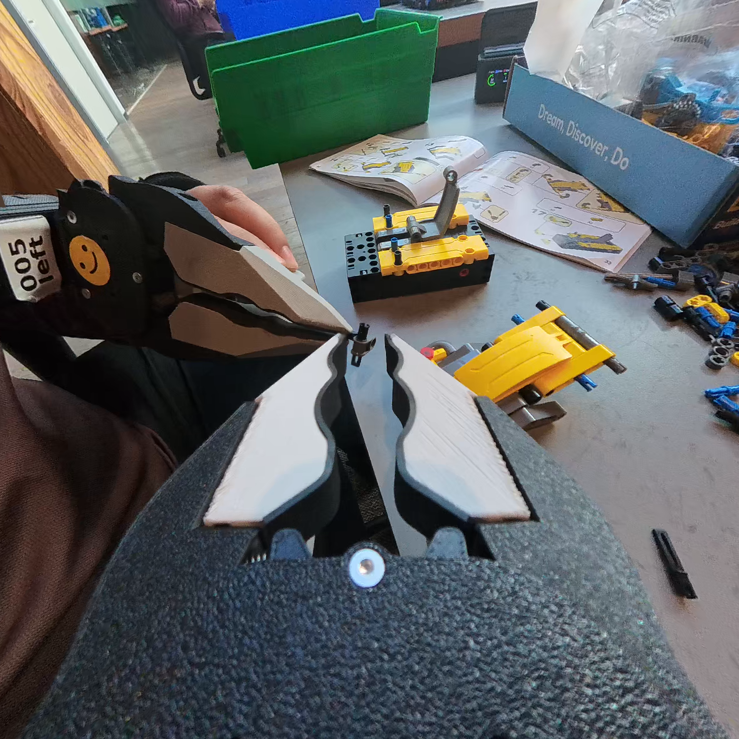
How far does the camera sit from pixel (x=341, y=355)? 12.5 cm
How far does the camera sit from pixel (x=526, y=498)? 6.7 cm
How far does the camera sit from pixel (x=495, y=387)? 15.1 cm
